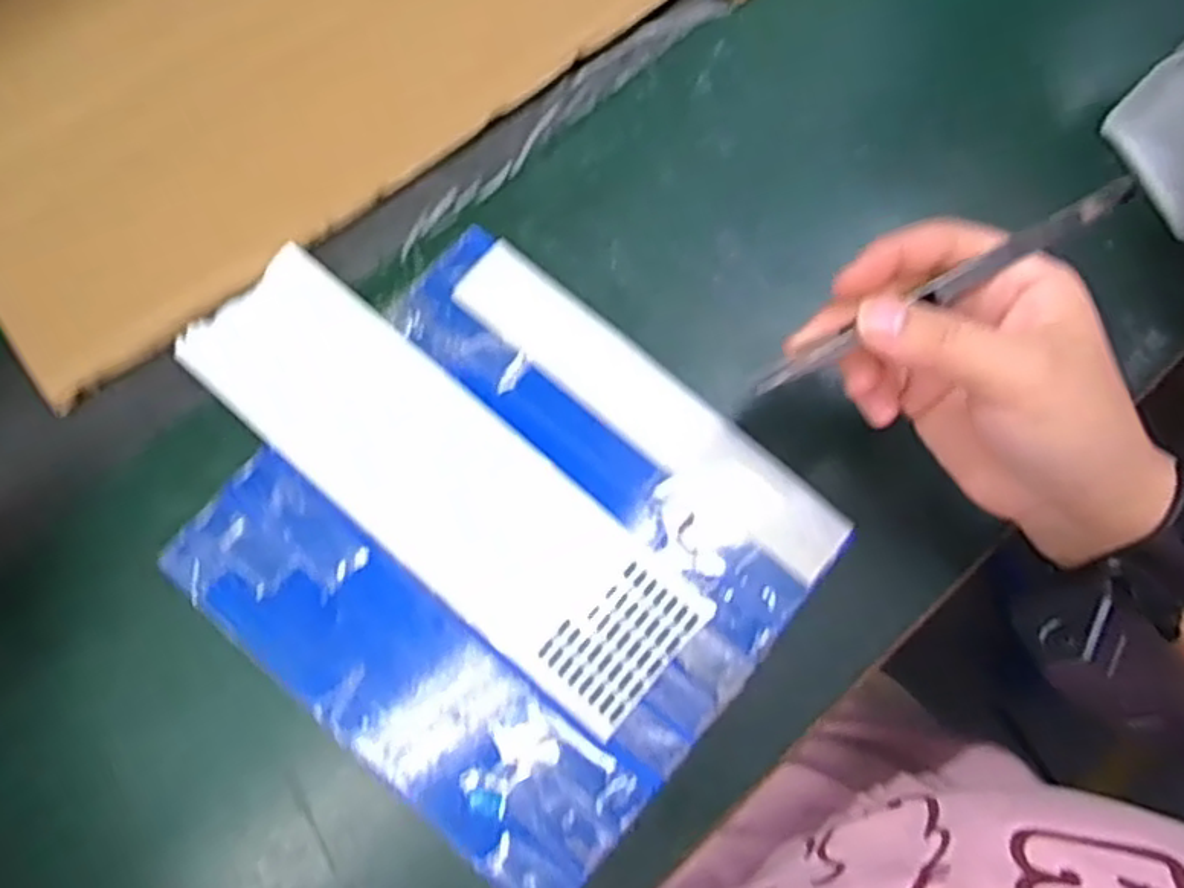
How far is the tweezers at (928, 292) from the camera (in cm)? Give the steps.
Edges: (756, 392), (1136, 184)
Physical span across the view ≈ 14.1 cm
Apparent span = √((1136 - 756)² + (392 - 184)²) = 433 px
Focal length ≈ 890 px
Depth = focal length · physical span / apparent span = 890 · 14.1 / 433 = 29.0 cm
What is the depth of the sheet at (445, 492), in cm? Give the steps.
Edges: (230, 302), (660, 675)
Physical span across the view ≈ 22.8 cm
Apparent span = √((660 - 230)² + (675 - 302)²) = 569 px
Depth = focal length · physical span / apparent span = 890 · 22.8 / 569 = 35.7 cm
